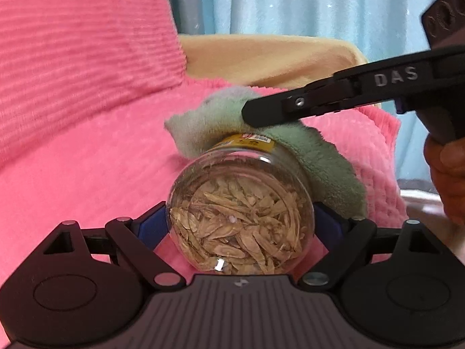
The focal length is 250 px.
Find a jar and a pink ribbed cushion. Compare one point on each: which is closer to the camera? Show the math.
Jar: pixel (239, 214), depth ≈ 11.6 cm
Pink ribbed cushion: pixel (74, 34), depth ≈ 37.8 cm
Comparison: 11.6 < 37.8
Closer: jar
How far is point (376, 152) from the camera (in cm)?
36.9
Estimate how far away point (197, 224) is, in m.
0.119
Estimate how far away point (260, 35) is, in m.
0.684
